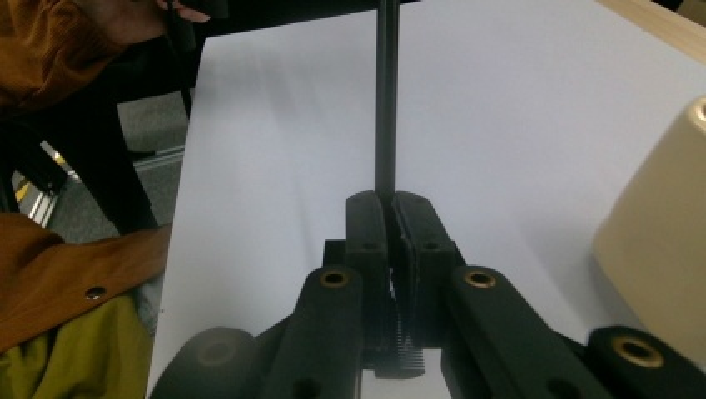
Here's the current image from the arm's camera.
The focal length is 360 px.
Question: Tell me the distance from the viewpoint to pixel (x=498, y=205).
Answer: approximately 26.3 cm

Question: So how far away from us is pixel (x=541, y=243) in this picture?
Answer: approximately 23.9 cm

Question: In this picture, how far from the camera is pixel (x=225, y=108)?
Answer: approximately 38.5 cm

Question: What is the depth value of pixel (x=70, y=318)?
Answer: approximately 27.8 cm

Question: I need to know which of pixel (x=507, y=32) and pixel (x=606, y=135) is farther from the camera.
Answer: pixel (x=507, y=32)

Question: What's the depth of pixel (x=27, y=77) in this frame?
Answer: approximately 33.9 cm

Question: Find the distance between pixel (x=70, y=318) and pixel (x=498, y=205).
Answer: approximately 33.6 cm

